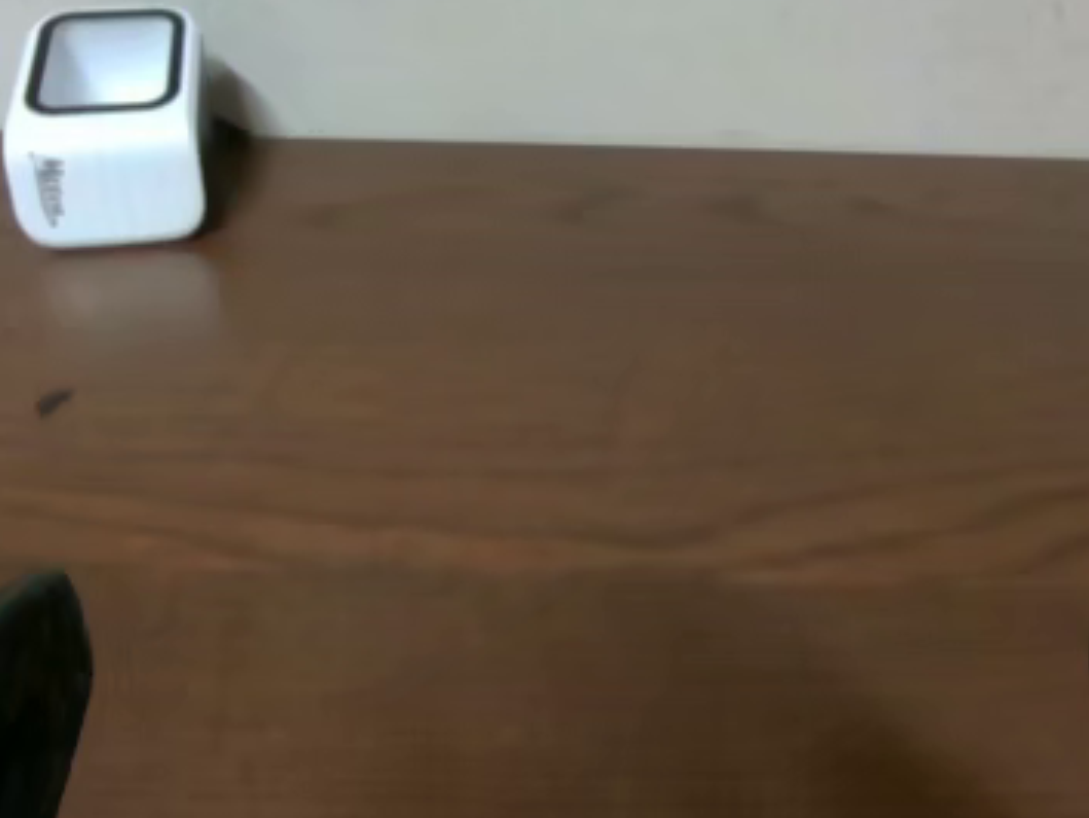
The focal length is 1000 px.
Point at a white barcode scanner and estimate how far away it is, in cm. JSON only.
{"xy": [106, 109], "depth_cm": 47.7}
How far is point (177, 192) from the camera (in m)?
0.48
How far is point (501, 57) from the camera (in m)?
0.59
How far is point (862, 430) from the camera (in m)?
0.38
